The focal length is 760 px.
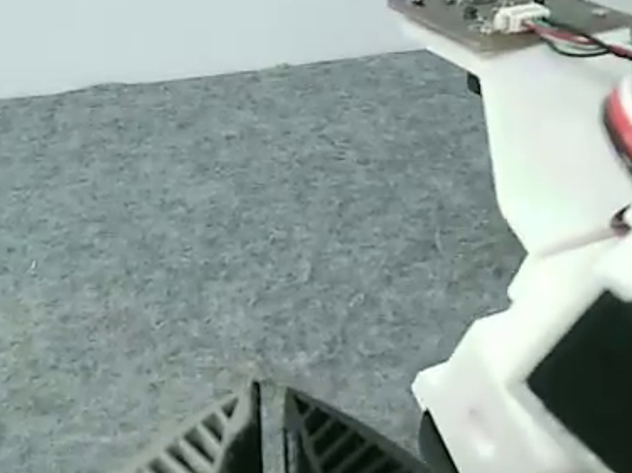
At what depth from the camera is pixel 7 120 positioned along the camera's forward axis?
56.5 cm

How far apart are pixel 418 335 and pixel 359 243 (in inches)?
2.92

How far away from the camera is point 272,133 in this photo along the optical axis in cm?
51.6

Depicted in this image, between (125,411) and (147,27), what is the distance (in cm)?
33.8

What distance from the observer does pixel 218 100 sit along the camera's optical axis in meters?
0.550

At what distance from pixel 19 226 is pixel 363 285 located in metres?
0.219

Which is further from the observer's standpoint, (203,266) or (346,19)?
(346,19)

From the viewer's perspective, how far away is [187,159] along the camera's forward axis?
0.504m

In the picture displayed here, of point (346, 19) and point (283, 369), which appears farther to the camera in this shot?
point (346, 19)

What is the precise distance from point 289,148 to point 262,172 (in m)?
0.028

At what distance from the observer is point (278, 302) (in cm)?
40.5

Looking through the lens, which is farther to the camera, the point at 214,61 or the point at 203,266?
the point at 214,61

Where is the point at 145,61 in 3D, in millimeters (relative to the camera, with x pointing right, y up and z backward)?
(-133, 137, -613)

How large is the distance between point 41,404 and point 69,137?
0.749 ft

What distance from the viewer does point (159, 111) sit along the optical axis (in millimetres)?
547

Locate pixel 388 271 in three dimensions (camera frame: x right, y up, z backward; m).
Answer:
(0.040, -0.019, -0.413)

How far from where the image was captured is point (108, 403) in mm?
370

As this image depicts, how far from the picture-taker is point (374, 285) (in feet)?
1.335

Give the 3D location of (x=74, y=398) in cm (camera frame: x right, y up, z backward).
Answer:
(-11.8, -7.9, -37.4)

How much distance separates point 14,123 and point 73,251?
0.530ft

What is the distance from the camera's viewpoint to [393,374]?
14.40 inches
